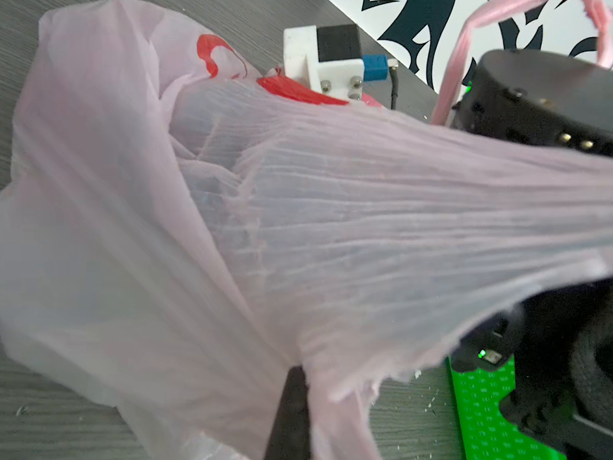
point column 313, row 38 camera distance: 6.8 in
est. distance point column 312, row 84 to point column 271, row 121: 2.5 in
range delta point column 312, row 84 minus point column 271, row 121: 2.0 in
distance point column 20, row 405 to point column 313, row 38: 8.9 in
